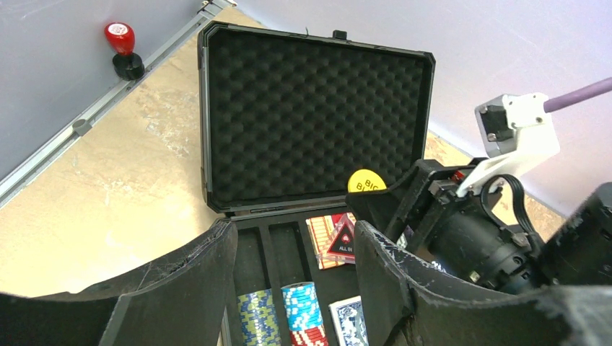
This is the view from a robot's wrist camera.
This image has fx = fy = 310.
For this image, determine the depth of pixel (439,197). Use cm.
Close to 22.3cm.
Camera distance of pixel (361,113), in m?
Around 0.449m.
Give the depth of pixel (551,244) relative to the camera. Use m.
I'd say 0.174m.
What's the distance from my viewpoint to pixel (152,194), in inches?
It's about 15.6in away.
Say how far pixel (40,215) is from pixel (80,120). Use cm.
Estimated: 13.9cm.
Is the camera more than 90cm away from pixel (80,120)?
No.
